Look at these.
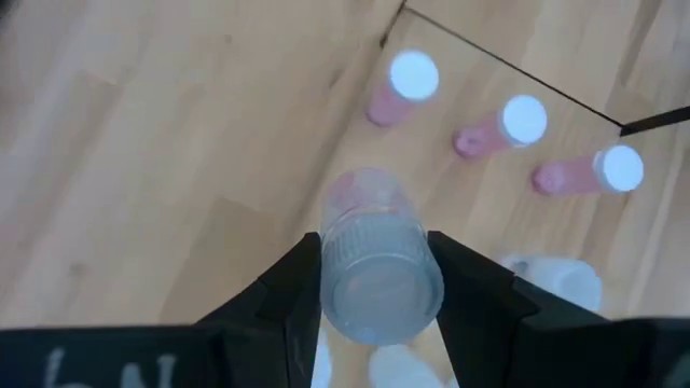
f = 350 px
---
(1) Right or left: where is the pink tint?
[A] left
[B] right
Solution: [B] right
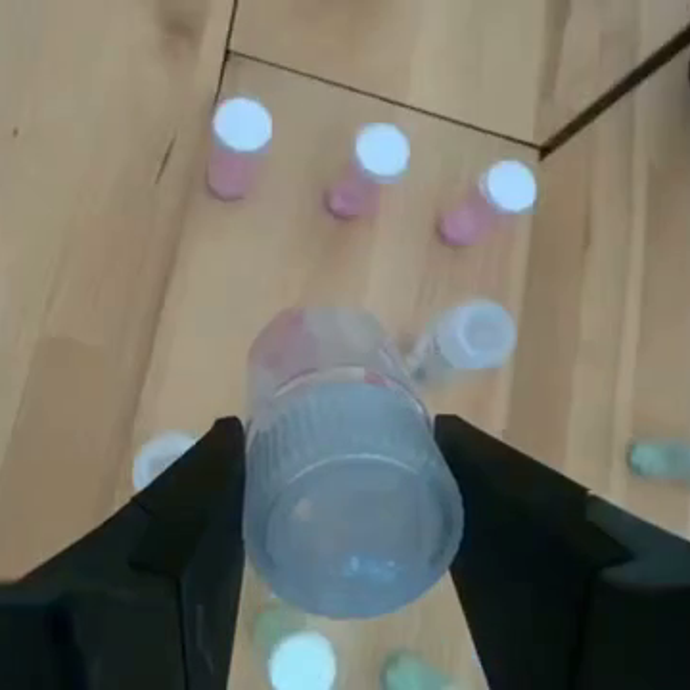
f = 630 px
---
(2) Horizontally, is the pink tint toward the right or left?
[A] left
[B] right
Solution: [A] left
